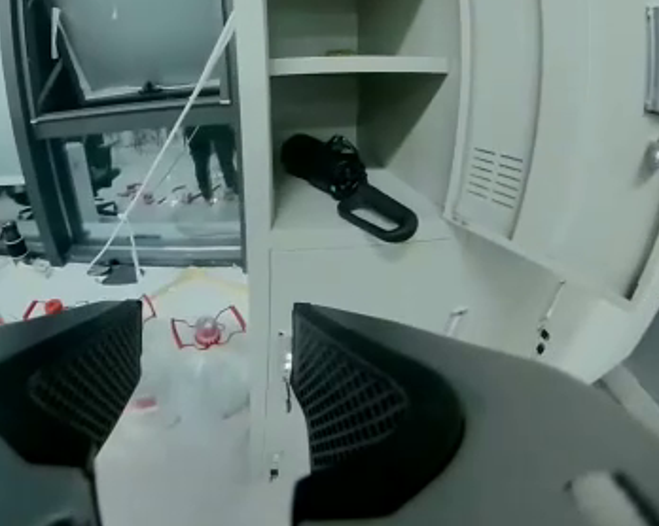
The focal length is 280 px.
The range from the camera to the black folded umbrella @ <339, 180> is 430 mm.
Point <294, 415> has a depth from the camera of 614 mm.
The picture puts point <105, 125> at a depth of 721 mm.
